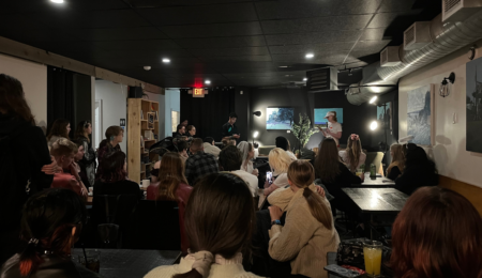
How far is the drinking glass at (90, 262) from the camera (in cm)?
156.2
